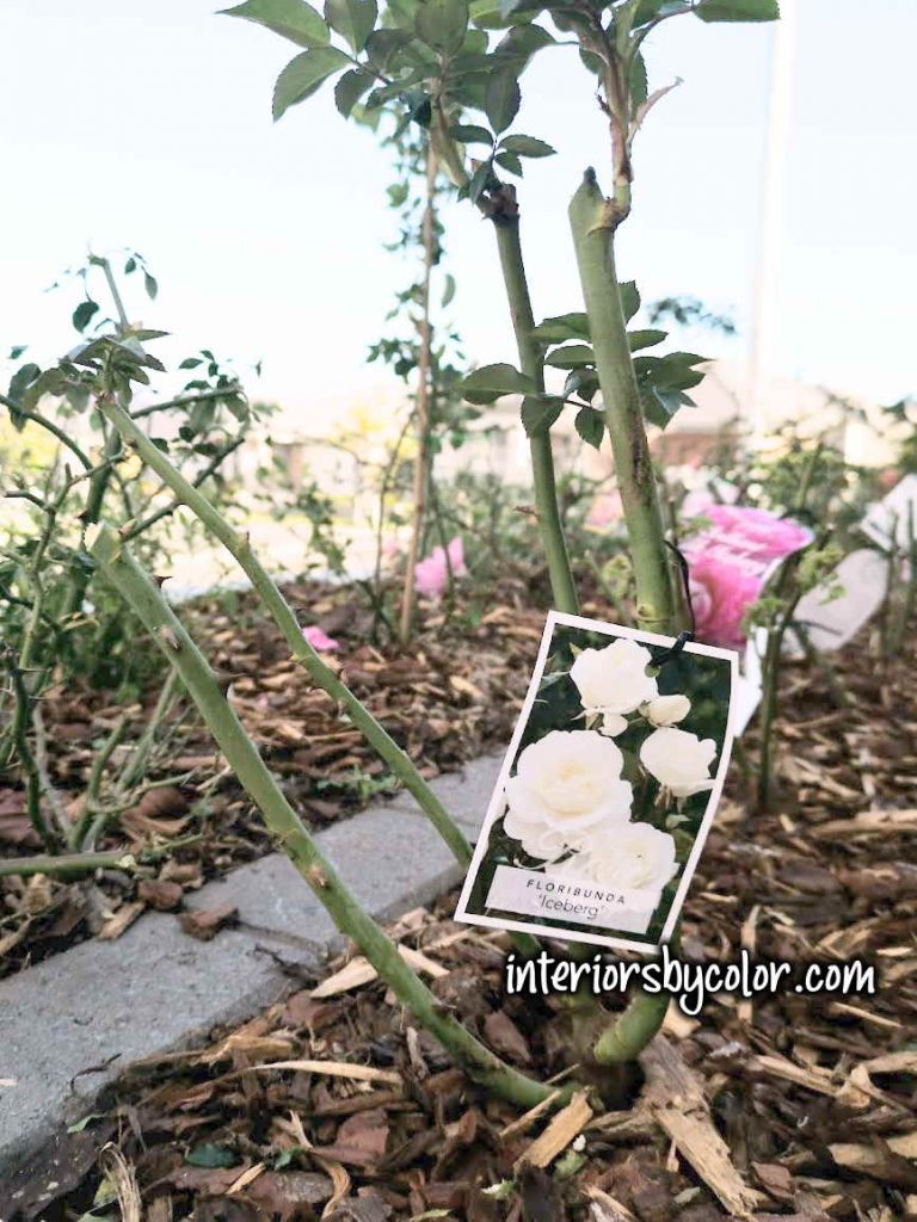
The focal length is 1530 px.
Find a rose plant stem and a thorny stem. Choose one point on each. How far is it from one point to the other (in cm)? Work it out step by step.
Rose plant stem: at (638, 506), depth: about 62.2 cm
Thorny stem: at (295, 829), depth: about 64.9 cm
Difference in the image plane: about 19.7 cm
Depth difference = 64.9 - 62.2 = 2.7 cm
Straight-line distance = sqrt(difference in the image plane^2 + depth difference^2) = sqrt(19.7^2 + 2.7^2) = 19.9 cm
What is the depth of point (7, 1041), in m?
0.756
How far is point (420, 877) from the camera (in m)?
0.967
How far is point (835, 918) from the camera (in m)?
0.948
